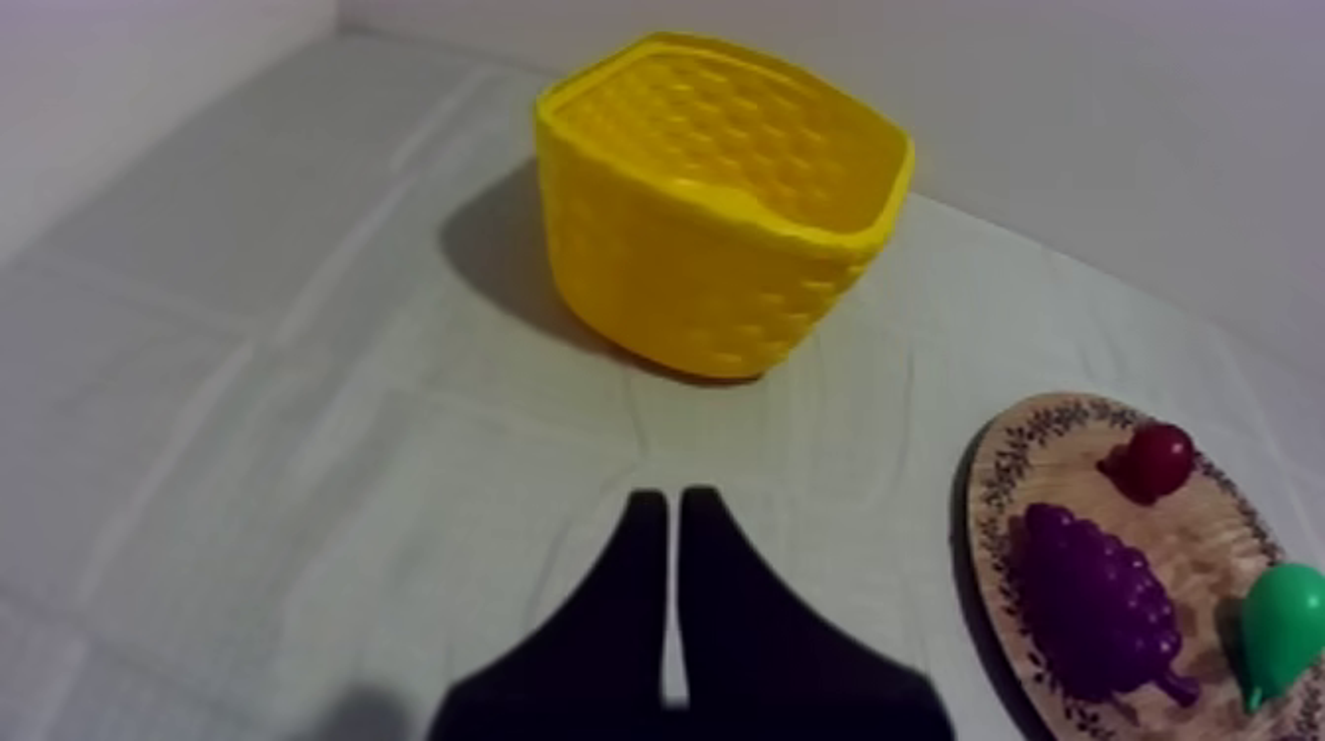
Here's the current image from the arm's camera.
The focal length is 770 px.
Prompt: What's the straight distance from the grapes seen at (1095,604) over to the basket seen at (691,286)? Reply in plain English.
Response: I get 25.0 centimetres.

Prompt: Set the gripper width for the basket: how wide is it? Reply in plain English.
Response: 18.2 centimetres wide.

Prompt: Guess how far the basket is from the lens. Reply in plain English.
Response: I'd say 36.1 centimetres.

